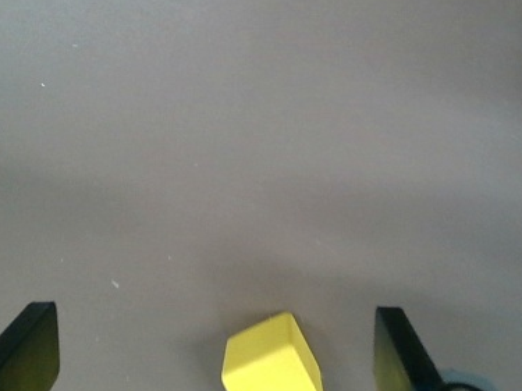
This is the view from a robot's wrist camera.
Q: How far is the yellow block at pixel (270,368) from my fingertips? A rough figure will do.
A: Approximately 18 cm.
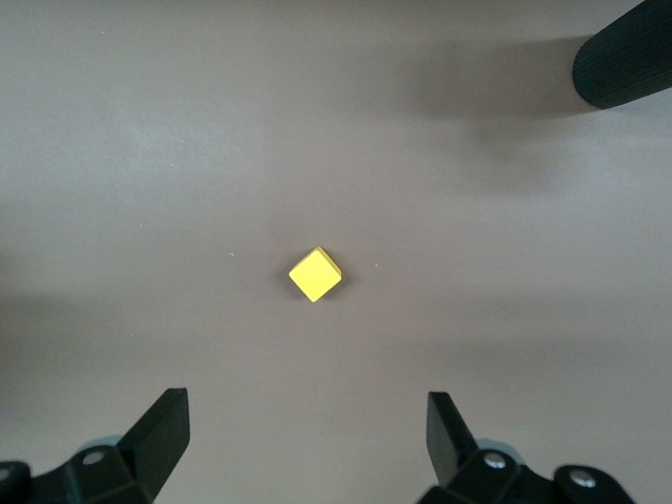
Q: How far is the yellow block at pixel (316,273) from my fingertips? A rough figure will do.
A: Approximately 35 cm.
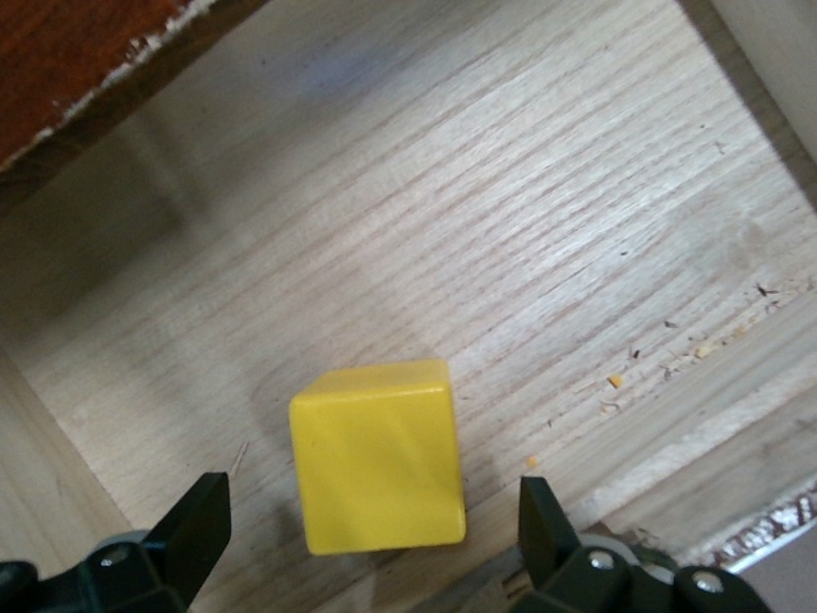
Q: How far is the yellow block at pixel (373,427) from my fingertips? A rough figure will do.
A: Approximately 3 cm.
